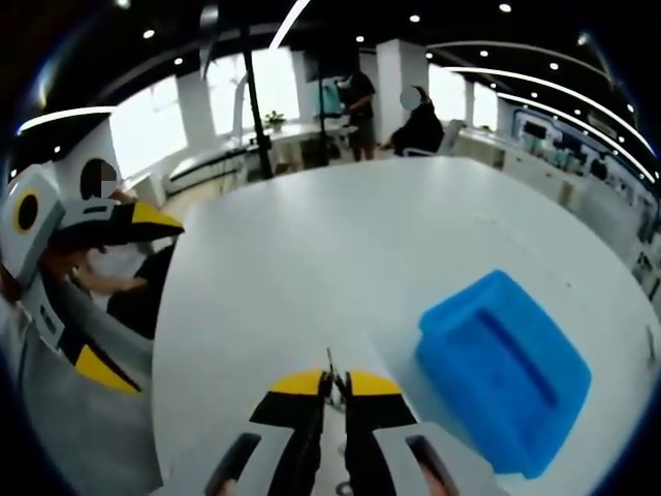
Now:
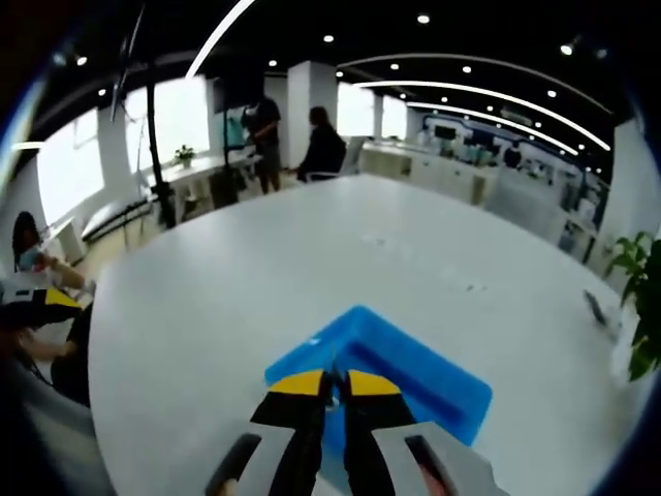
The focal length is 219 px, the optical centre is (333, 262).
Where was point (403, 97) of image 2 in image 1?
[493, 87]
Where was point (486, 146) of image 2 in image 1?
[575, 152]
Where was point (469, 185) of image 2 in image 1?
[559, 190]
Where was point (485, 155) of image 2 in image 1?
[573, 162]
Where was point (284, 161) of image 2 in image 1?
[377, 136]
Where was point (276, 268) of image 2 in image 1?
[399, 227]
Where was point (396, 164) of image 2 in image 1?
[488, 155]
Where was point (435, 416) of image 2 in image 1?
[537, 397]
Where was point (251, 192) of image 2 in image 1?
[345, 160]
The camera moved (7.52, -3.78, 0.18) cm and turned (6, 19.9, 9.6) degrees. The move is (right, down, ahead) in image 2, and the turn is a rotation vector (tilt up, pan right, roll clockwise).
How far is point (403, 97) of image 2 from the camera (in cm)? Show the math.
In image 1: (493, 87)
Lens distortion: too large to triangulate
Estimated depth ≈ 456.9 cm
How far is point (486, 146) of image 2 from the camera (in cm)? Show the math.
In image 1: (575, 152)
Lens distortion: too large to triangulate
Estimated depth ≈ 350.2 cm
